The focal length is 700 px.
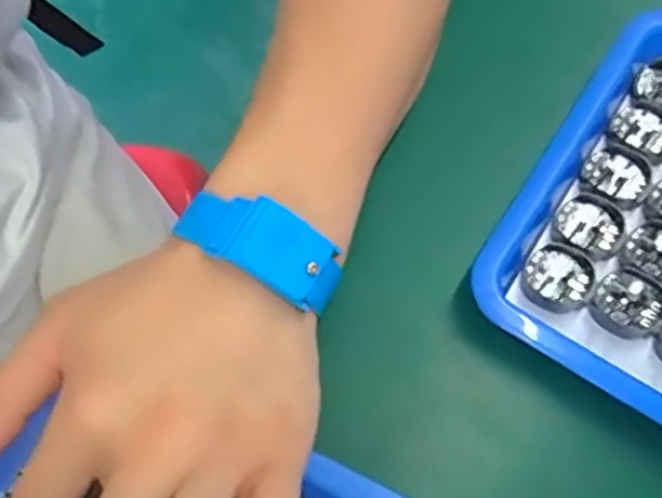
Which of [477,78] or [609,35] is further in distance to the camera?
[477,78]

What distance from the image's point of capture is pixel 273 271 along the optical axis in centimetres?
23.9

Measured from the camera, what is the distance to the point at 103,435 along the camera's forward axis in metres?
0.213

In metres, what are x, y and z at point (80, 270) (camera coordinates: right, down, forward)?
(-0.152, 0.013, 0.422)

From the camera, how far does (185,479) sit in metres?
0.213

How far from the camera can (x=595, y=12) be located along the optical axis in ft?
2.524

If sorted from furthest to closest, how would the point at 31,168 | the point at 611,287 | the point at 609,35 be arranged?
the point at 609,35
the point at 31,168
the point at 611,287

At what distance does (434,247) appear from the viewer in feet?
3.044

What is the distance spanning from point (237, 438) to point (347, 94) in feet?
0.450

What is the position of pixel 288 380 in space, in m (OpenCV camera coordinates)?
(-0.015, 0.046, 0.242)

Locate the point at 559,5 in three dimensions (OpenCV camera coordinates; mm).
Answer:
(261, -277, 794)

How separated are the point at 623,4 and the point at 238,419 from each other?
27.19 inches

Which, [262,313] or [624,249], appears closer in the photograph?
[262,313]

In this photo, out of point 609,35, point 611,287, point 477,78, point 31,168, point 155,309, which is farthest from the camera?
point 477,78

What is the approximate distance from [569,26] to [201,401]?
2.390ft

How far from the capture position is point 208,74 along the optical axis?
120.9cm

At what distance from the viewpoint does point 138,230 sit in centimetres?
44.0

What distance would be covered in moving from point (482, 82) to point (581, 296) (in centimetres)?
66.7

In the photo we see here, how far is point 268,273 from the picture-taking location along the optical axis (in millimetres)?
239

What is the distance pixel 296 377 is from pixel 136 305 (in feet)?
0.199

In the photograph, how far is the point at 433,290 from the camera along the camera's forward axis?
88.2cm

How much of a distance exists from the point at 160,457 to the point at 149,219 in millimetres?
264
